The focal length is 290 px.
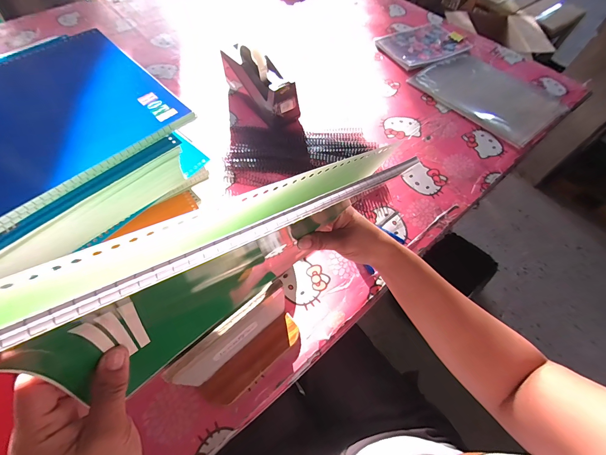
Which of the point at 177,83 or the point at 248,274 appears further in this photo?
the point at 177,83

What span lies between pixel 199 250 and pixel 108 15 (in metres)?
1.018

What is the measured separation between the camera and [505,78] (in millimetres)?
698

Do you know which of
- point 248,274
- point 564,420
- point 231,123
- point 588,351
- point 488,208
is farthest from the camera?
point 488,208

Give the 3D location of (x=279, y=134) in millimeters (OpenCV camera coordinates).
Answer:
(-48, -190, 584)

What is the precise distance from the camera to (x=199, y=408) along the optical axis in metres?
0.366

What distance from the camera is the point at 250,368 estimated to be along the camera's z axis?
0.388m

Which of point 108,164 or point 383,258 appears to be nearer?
point 108,164

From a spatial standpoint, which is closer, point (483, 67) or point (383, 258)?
point (383, 258)

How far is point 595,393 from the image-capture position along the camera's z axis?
0.243m

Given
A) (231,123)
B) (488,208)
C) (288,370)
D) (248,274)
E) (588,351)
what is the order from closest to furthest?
(288,370)
(248,274)
(231,123)
(588,351)
(488,208)

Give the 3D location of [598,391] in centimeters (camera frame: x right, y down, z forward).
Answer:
(25.2, 13.9, 24.3)

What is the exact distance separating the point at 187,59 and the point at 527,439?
3.132 ft

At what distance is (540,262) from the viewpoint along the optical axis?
1384 millimetres

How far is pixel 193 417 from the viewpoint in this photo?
0.364 m

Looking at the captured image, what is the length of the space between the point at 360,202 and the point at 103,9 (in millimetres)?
972

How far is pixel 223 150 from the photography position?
0.576m

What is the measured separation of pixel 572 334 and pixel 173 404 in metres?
1.609

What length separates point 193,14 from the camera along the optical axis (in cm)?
87.3

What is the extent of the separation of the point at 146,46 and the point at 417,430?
3.375ft

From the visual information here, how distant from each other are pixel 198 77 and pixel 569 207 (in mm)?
1916

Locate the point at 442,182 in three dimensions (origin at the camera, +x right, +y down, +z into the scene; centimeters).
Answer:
(27.0, -8.8, 55.3)

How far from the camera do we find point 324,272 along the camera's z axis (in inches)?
18.18
